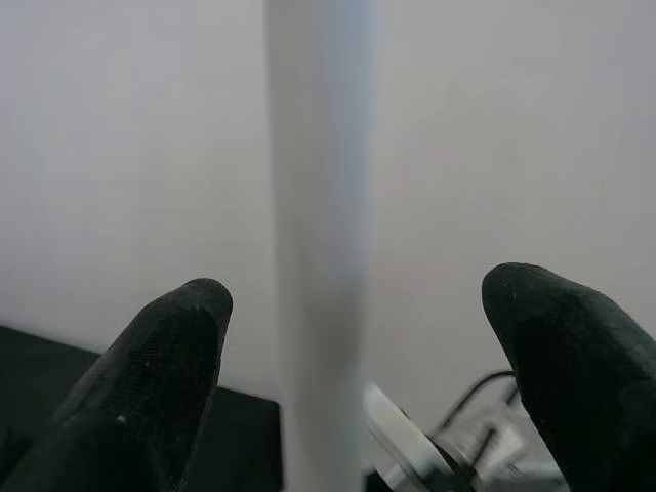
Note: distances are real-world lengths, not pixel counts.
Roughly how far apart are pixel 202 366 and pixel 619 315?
2.79 inches

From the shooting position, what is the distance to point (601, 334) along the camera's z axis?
2.59 inches

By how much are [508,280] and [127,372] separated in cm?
7.5

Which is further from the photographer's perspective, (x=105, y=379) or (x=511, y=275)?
(x=511, y=275)

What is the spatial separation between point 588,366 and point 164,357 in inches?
2.62

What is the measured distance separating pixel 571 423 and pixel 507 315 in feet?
0.082

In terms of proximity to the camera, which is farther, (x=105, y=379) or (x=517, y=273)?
(x=517, y=273)

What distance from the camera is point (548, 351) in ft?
0.238

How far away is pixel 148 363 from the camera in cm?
6.4

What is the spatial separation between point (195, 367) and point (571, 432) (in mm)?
62

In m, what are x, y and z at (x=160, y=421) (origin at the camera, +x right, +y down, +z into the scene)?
(-0.025, 0.026, 0.061)

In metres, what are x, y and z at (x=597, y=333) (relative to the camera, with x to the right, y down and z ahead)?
(0.042, 0.014, 0.066)

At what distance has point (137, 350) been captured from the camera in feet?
0.218

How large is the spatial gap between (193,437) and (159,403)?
1.5 cm

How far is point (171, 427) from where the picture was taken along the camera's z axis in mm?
64

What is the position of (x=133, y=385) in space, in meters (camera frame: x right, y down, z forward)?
(-0.029, 0.020, 0.060)

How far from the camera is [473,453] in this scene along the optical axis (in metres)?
0.253

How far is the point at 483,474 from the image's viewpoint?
24.7 centimetres

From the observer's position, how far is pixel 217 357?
0.275 ft

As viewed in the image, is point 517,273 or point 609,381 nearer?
point 609,381

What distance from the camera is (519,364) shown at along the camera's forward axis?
0.259 ft
